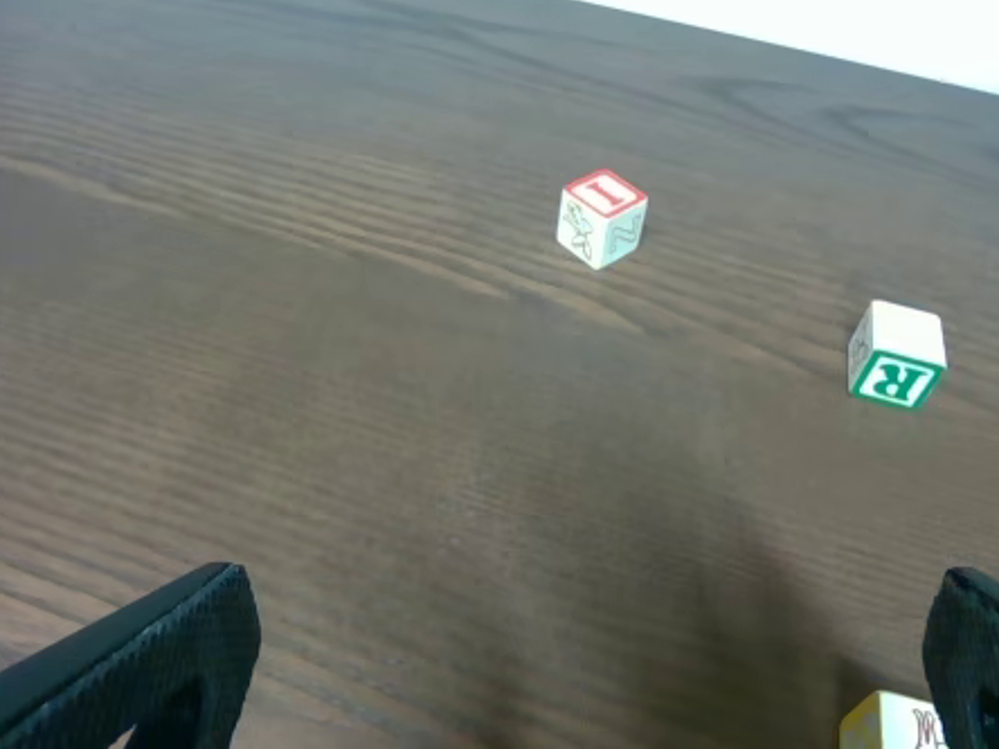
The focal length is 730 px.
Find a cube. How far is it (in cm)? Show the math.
Position in the image: (604, 205)
Edge pixels: (563, 189), (635, 243)
Span in pixels = sqrt((635 - 563)^2 + (243 - 189)^2) = 90 px
True span: about 4.3 cm
Depth = focal length * true span / span in pixels = 730 * 4.3 / 90 = 34.9 cm
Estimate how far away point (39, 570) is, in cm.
21.8
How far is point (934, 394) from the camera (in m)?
0.32
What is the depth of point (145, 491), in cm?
24.0
